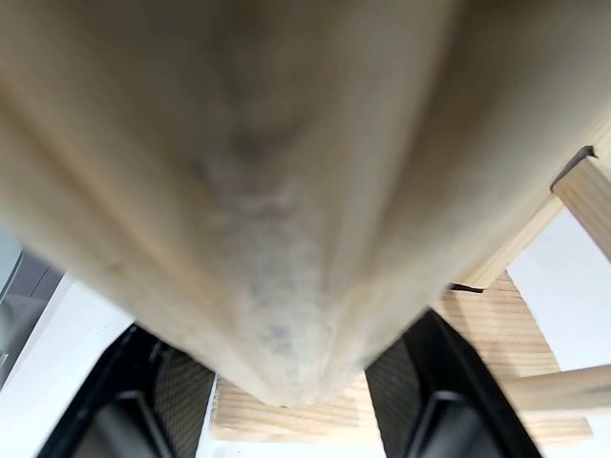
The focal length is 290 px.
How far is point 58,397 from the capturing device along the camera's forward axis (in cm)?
18.2

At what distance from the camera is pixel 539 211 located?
145 mm

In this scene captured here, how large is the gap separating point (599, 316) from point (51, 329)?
437 millimetres

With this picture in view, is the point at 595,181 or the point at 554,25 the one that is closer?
the point at 554,25

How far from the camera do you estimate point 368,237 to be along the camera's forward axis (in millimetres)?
48

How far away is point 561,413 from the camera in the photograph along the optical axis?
122 mm

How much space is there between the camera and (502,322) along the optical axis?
198mm

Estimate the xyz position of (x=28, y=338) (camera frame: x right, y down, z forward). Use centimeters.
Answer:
(-19.3, 6.5, 20.4)

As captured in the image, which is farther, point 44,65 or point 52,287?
point 52,287

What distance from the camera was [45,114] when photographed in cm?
4.8

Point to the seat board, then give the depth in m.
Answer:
(493,330), 0.193 m

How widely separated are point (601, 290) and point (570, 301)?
0.134ft

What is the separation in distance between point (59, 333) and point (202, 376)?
19.9cm

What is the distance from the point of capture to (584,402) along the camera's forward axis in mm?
115

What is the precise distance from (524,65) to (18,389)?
28.3 centimetres

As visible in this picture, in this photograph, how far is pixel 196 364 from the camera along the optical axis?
0.072 m

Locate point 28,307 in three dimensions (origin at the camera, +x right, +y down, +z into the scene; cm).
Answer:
(-20.2, 4.6, 21.4)
